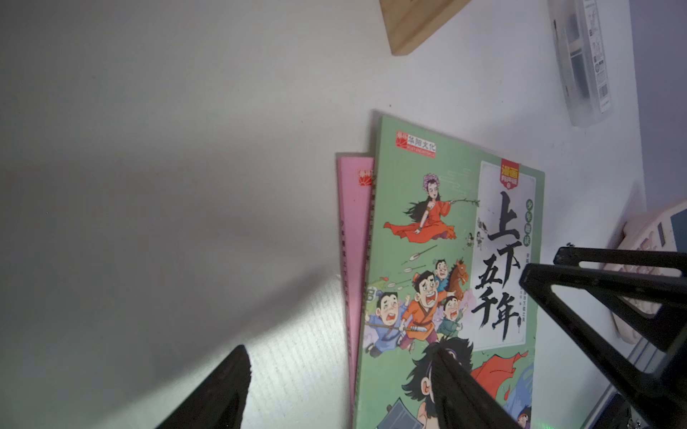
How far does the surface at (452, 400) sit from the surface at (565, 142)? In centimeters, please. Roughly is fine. 28 cm
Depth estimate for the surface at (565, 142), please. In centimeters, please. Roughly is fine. 24 cm
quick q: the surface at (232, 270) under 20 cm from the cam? Yes
